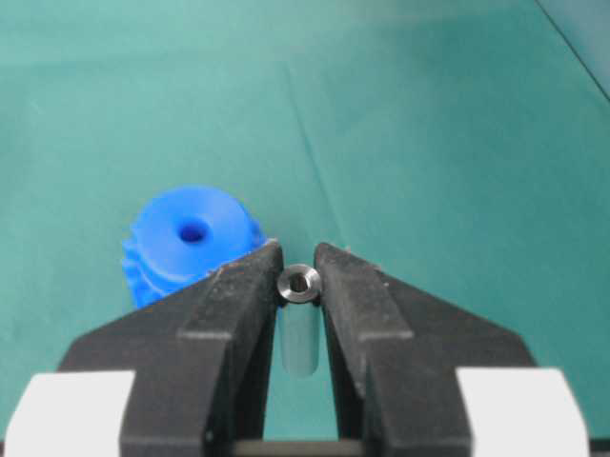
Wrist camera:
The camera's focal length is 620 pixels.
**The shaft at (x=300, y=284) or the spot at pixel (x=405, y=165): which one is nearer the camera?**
shaft at (x=300, y=284)

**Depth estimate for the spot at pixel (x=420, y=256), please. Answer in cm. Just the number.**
31.9

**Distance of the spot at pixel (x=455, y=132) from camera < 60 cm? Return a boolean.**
true

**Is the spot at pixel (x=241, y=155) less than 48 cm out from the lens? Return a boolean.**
true

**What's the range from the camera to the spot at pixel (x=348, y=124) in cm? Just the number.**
37.1

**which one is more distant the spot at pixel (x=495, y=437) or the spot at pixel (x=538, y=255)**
spot at pixel (x=538, y=255)

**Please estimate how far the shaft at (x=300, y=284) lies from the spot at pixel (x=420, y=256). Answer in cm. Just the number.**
17.7

